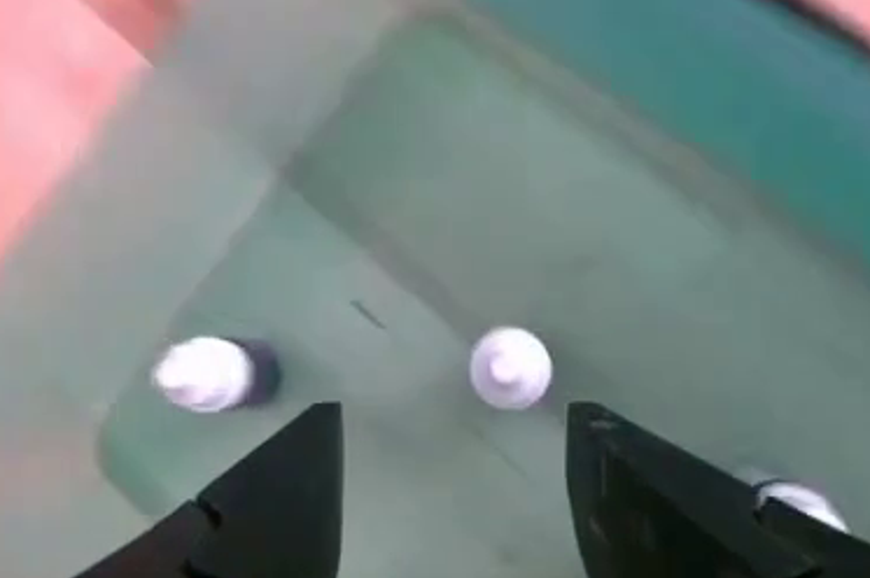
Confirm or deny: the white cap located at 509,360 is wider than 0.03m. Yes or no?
No
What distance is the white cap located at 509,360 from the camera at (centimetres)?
15.6cm
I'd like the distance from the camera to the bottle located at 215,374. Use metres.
0.171m
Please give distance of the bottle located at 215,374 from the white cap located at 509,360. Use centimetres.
6.6cm
